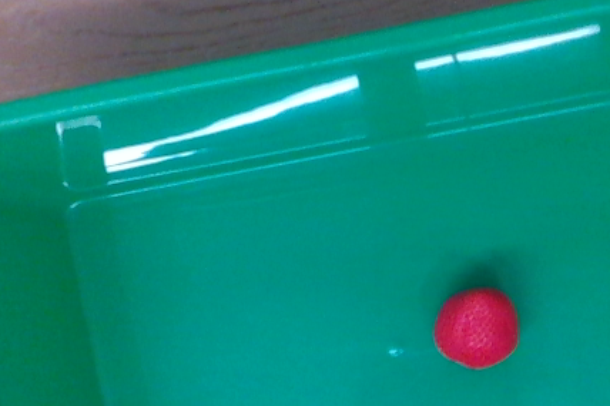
Does the rounded red fruit measure less than 3.5 cm from side to side?
[1] No [2] Yes
Answer: 1
